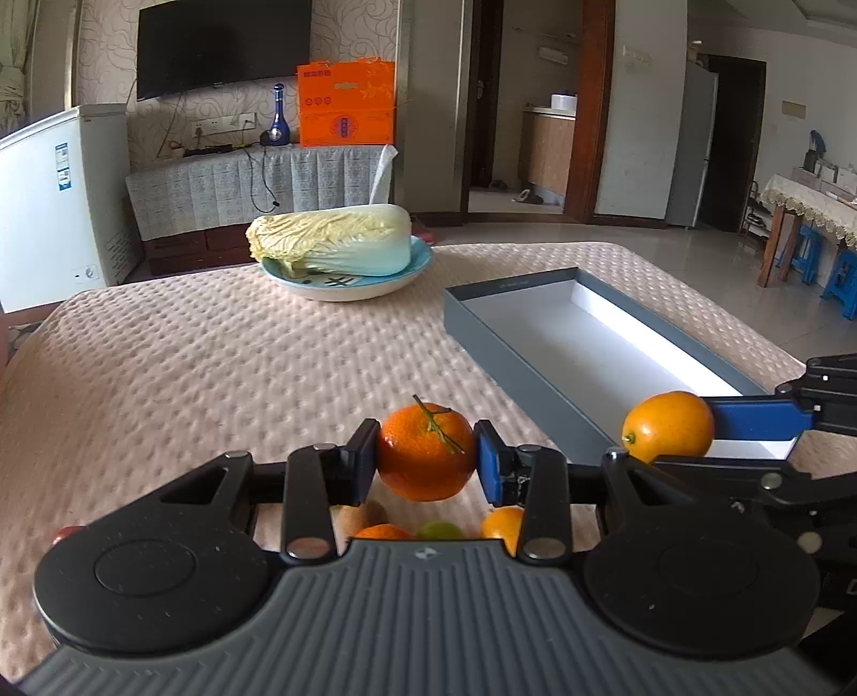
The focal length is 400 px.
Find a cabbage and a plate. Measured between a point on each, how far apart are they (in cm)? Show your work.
Cabbage: pixel (358, 240), depth ≈ 42.8 cm
Plate: pixel (361, 286), depth ≈ 39.7 cm
Gap in the image plane ≈ 5.6 cm
Depth gap = 42.8 - 39.7 = 3.1 cm
Total distance = sqrt(gap in the image plane^2 + depth gap^2) = sqrt(5.6^2 + 3.1^2) = 6.4 cm
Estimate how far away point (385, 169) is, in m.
1.63
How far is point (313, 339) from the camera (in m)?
0.36
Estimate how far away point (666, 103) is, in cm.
224.8
